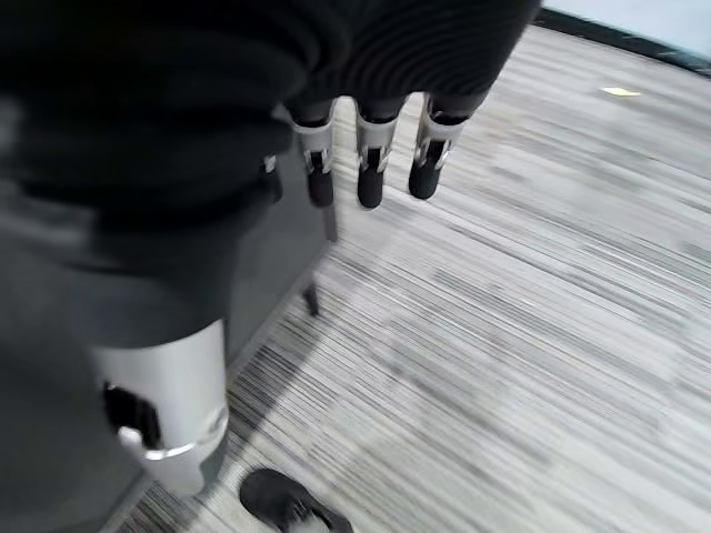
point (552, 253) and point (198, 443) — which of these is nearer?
point (198, 443)

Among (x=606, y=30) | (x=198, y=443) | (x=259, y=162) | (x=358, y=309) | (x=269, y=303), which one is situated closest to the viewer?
(x=259, y=162)

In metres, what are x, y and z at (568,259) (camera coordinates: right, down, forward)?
(0.462, -0.046, 0.711)

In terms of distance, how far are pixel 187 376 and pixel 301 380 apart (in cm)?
56.2

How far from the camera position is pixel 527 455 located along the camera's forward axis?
56.1cm

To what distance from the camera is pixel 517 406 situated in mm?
593

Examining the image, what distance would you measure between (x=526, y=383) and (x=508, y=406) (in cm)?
5.4

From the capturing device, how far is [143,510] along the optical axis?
556mm

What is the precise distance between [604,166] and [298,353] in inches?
31.91

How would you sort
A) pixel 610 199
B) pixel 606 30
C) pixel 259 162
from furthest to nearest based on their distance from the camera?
1. pixel 606 30
2. pixel 610 199
3. pixel 259 162

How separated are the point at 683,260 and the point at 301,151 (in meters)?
0.887

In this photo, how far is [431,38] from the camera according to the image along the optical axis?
71 millimetres

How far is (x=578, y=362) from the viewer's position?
620 millimetres

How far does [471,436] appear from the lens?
57.6 cm

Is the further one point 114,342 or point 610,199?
point 610,199

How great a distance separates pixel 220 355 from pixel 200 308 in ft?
0.082

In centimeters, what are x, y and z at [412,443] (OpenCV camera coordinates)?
(12.1, 26.5, 57.6)

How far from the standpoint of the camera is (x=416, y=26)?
67 millimetres

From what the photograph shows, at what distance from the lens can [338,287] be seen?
0.711 m

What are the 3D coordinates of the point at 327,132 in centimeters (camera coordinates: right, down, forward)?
(-0.5, -6.3, 14.7)

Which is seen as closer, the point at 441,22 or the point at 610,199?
the point at 441,22

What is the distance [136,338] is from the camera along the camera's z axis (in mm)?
75

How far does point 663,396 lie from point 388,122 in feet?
2.415
